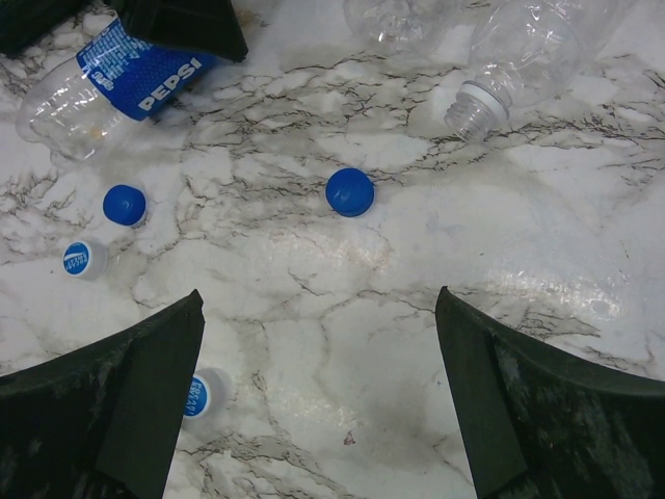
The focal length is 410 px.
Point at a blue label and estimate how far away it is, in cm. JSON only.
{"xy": [137, 75], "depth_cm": 27.6}
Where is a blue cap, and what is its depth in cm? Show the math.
Location: (349, 189)
Endpoints: (339, 170), (360, 213)
Apparent size = √((360 - 339)² + (213 - 170)²) = 48 px
Physical size ≈ 3.1 cm
Distance = focal length × physical size / apparent size = 410 × 3.1 / 48 = 26.5 cm
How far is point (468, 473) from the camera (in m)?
0.23
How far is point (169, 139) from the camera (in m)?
0.32
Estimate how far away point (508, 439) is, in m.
0.09
